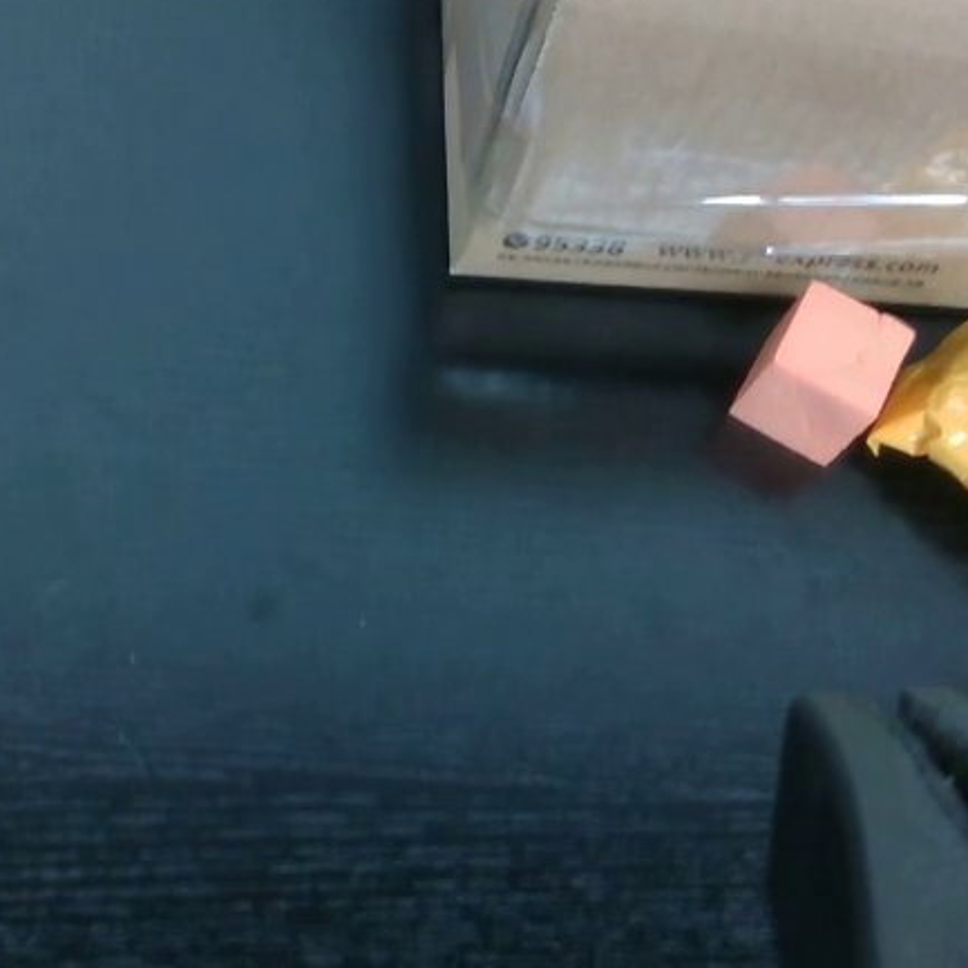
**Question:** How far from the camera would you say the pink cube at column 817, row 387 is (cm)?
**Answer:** 42.5 centimeters

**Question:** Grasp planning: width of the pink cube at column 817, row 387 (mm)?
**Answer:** 39 millimeters

